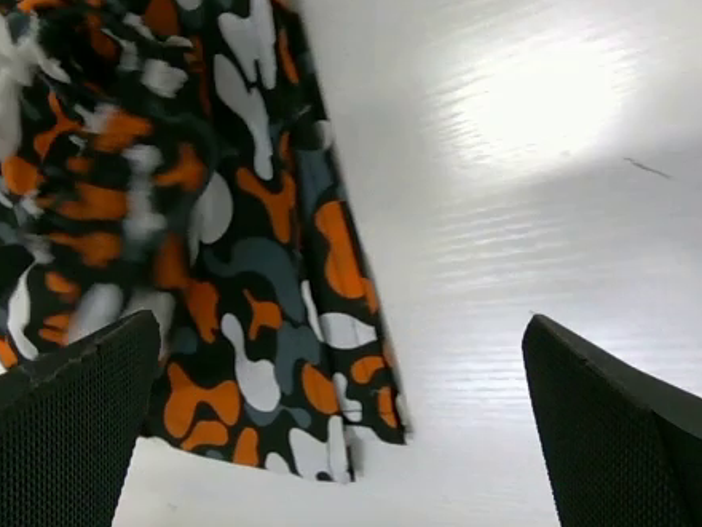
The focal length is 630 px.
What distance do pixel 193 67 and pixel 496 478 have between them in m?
0.234

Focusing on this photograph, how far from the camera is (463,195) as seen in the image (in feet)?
0.838

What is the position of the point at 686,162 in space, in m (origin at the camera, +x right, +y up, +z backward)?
(0.115, 0.035, -0.209)

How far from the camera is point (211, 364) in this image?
36.1 cm

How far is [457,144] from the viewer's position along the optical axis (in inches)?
9.87

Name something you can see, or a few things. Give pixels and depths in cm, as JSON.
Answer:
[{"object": "shorts", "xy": [160, 155], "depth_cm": 27.6}]

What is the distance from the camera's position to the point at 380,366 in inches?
11.68

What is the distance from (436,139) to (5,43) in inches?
7.68

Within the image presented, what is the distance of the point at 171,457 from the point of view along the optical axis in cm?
41.5

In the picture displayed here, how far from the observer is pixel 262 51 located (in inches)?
10.84

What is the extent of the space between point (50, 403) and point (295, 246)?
8.13 inches

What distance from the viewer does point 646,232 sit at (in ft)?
0.729

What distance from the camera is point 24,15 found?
0.892ft

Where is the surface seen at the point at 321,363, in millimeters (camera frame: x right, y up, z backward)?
(-14, -49, -308)

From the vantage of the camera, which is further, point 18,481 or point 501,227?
point 501,227

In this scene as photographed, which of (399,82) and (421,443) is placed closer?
(399,82)

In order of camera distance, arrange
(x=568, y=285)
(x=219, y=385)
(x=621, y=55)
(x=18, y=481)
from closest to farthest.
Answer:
(x=18, y=481), (x=621, y=55), (x=568, y=285), (x=219, y=385)

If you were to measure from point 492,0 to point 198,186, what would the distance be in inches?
5.93
